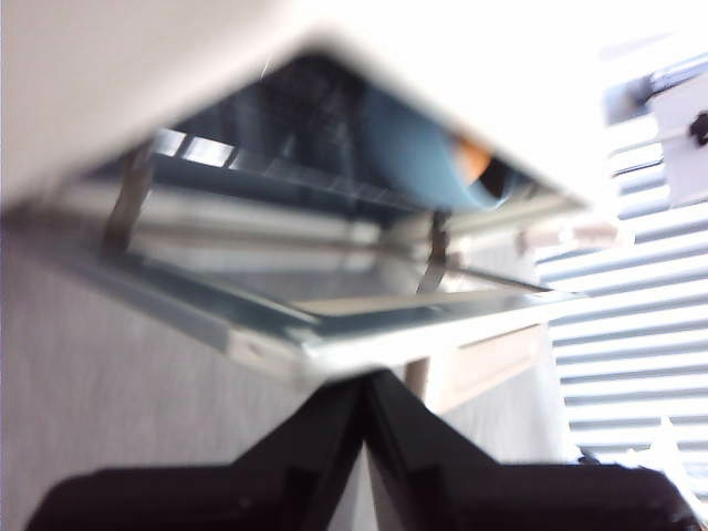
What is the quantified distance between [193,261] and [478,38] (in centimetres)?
20.7

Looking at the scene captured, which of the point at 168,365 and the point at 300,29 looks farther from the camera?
the point at 168,365

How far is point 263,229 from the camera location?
0.35m

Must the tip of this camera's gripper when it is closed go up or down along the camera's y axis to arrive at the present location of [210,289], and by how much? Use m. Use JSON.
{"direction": "up", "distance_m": 0.023}

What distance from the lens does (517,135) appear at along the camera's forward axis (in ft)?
0.61

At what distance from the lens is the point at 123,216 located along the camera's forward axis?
0.23 meters

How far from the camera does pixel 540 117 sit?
8.40 inches

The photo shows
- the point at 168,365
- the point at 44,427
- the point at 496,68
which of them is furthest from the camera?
the point at 168,365

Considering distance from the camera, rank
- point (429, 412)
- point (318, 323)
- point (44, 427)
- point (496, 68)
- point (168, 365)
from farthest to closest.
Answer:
1. point (168, 365)
2. point (44, 427)
3. point (496, 68)
4. point (318, 323)
5. point (429, 412)

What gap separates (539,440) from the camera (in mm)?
760

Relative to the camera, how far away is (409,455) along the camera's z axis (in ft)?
0.26

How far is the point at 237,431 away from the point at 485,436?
0.39 m

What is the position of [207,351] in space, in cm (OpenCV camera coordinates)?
(-9.2, 5.0, 29.8)

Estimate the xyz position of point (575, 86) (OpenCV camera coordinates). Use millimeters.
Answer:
(117, -98, 277)

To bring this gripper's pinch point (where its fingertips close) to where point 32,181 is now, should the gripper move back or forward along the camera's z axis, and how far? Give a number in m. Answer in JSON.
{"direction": "forward", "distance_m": 0.021}

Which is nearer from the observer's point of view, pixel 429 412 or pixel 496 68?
pixel 429 412

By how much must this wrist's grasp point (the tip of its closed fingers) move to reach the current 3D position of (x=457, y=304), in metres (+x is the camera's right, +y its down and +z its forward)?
(0.032, -0.016, 0.051)

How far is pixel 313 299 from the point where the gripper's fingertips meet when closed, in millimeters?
264

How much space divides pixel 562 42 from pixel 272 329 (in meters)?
0.23

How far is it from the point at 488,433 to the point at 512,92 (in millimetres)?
513

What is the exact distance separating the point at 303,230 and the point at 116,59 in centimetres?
27.7

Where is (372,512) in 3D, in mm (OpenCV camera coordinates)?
(8, 196, 400)

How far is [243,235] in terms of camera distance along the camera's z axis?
334 millimetres

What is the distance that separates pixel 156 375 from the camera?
0.27 meters

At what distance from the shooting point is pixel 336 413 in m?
0.10

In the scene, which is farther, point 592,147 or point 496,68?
point 592,147

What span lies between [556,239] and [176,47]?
1.086ft
